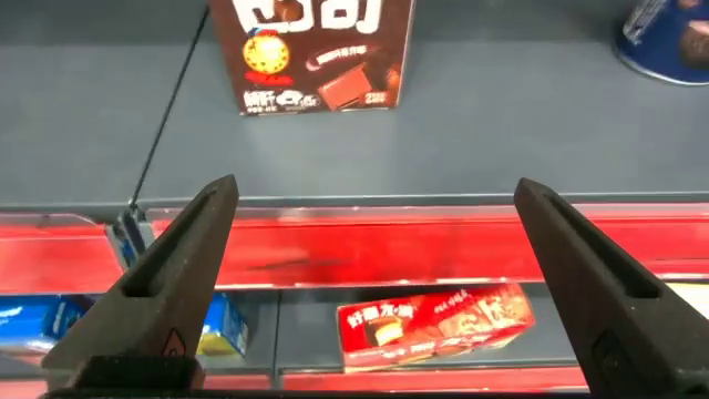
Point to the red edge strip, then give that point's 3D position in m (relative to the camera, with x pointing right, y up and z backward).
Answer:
[366, 249], at (0.006, -0.024, -0.175)

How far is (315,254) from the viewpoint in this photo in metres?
0.177

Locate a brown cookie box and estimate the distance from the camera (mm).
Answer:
[321,55], 176 mm

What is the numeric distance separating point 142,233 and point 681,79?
32.0cm

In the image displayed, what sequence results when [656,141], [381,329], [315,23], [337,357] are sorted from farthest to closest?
[337,357], [381,329], [656,141], [315,23]

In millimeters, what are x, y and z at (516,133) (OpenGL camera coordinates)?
(91, 37, -201)

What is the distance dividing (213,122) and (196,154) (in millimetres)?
24

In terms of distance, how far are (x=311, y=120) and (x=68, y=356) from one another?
6.30 inches

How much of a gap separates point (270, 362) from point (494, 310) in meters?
0.312

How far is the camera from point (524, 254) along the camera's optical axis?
182 mm

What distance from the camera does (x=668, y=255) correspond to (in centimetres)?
18.4

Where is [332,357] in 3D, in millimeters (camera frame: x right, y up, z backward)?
(-29, -224, -514)

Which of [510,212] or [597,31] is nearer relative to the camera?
[510,212]

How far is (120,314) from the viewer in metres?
0.073

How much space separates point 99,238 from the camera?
0.560 ft

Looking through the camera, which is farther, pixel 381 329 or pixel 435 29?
pixel 381 329

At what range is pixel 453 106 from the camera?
0.212 meters

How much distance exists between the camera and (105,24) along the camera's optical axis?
0.255m

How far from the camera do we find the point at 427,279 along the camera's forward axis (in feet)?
0.606
